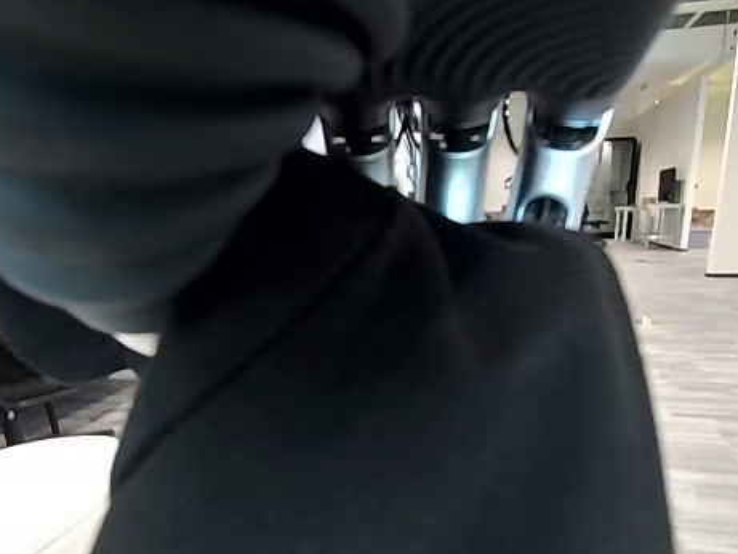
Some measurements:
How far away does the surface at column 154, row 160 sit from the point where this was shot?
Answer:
0.060 metres
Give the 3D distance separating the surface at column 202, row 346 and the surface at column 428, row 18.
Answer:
0.052 metres
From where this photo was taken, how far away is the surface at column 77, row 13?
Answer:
0.050 metres
